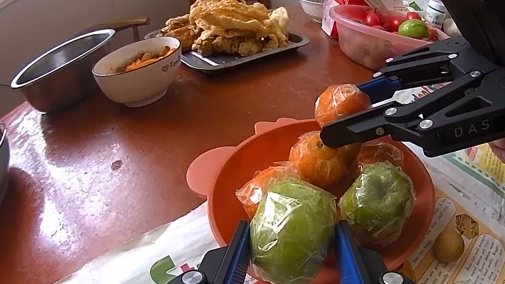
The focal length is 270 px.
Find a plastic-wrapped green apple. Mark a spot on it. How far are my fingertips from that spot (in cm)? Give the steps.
Where the fingertips would meet: at (291, 235), depth ~ 13.1 cm
Plastic-wrapped green apple: at (292, 225), depth ~ 10.2 cm
Ahead = object depth - fingertip depth = 10.2 - 13.1 = -2.9 cm
Right of the fingertips ~ 0.1 cm
Down from the fingertips ~ -1.1 cm
Straight-line distance = sqrt(ahead**2 + right**2 + down**2) = sqrt((-2.9)**2 + 0.1**2 + (-1.1)**2) = 3.1 cm
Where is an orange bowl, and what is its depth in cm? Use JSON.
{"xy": [221, 171], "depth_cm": 17.0}
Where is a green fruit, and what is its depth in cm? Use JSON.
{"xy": [412, 29], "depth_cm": 32.9}
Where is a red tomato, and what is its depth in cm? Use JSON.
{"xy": [372, 19], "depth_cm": 40.1}
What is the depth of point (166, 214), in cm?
17.4
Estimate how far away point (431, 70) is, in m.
0.17
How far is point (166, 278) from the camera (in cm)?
13.6
